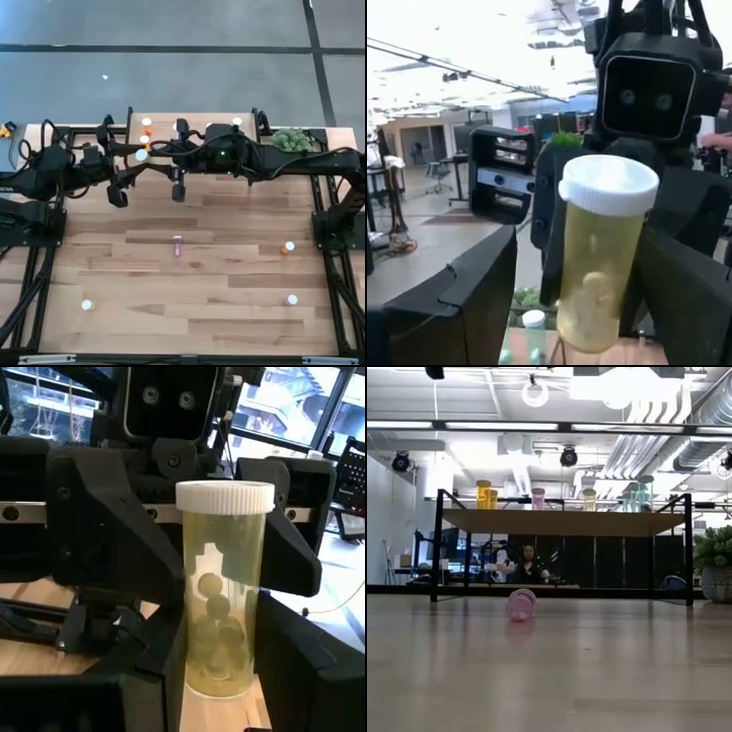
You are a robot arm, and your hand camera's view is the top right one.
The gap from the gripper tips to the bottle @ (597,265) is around 1.9 cm.
